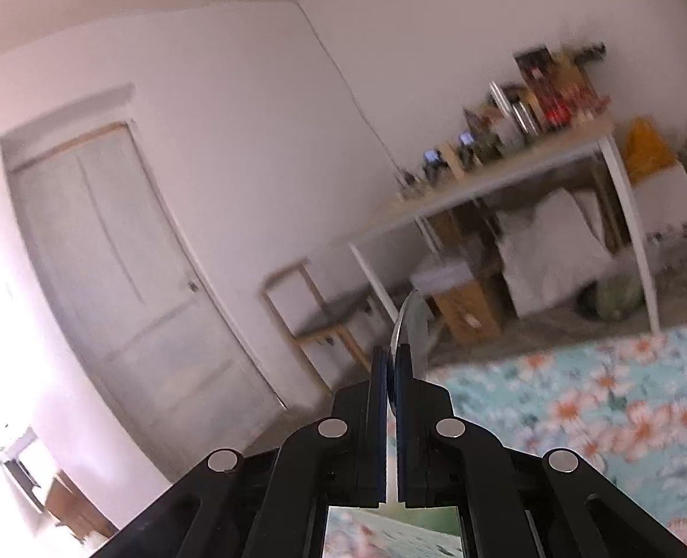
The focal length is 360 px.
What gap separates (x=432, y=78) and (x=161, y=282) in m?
2.118

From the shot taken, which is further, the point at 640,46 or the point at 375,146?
the point at 375,146

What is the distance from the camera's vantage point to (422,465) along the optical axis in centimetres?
7.0

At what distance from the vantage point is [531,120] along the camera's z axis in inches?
46.72

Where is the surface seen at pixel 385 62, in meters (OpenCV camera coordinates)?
(0.261, -1.601, 2.295)

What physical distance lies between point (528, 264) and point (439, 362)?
0.611m

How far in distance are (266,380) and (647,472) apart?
1973 millimetres

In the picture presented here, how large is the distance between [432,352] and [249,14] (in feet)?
8.962

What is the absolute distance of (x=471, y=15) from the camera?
170.6 cm

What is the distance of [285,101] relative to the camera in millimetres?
2268

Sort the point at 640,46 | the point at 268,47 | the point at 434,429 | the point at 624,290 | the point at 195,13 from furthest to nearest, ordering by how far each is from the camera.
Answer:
the point at 268,47 > the point at 195,13 > the point at 640,46 > the point at 624,290 > the point at 434,429

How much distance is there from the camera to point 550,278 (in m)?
1.430

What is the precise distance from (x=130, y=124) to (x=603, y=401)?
7.562ft

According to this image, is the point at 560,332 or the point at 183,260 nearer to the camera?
the point at 560,332

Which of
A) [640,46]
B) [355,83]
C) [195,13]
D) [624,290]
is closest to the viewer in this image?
[624,290]

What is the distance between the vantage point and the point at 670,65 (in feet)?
3.457

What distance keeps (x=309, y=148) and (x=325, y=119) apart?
32.8 cm

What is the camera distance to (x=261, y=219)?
2.044 metres

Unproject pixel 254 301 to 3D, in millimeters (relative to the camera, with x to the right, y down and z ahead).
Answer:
(-493, 123, 1932)

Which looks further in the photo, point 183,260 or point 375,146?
point 375,146

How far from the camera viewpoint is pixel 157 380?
1624 mm

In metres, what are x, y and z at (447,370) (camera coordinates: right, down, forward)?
(0.173, 0.158, 0.578)

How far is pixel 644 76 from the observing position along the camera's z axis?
1200mm
